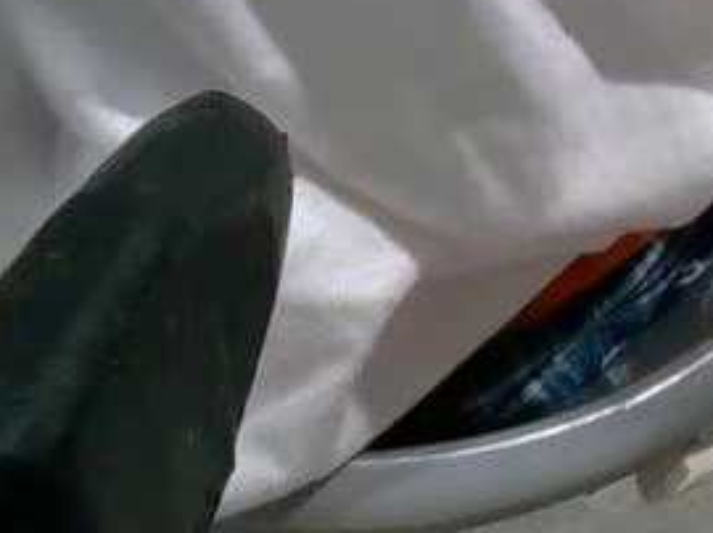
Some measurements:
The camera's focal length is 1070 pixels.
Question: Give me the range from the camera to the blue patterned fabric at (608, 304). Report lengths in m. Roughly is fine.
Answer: About 0.29 metres

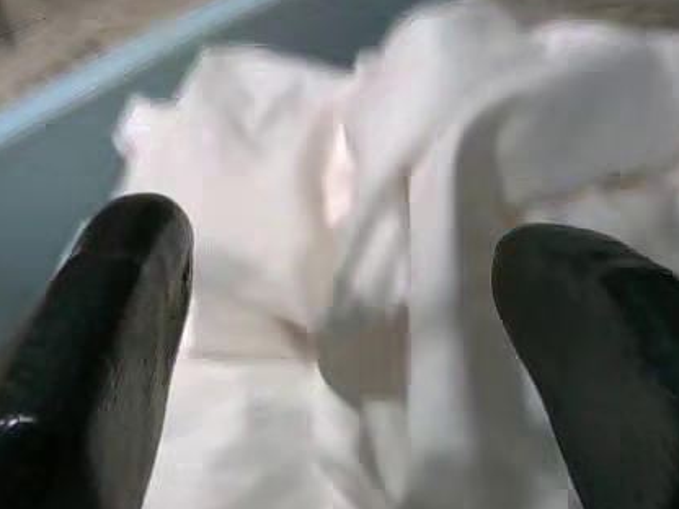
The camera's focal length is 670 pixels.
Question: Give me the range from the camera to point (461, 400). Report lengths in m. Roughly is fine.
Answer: About 0.13 metres

